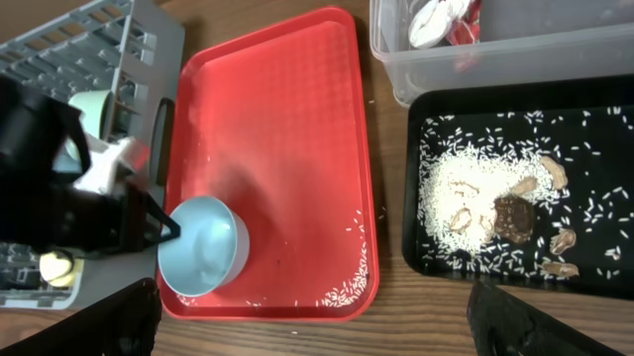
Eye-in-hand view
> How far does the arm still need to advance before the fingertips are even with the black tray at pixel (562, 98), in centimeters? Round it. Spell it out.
twenty-four centimetres
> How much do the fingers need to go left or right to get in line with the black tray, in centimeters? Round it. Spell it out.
right twenty-three centimetres
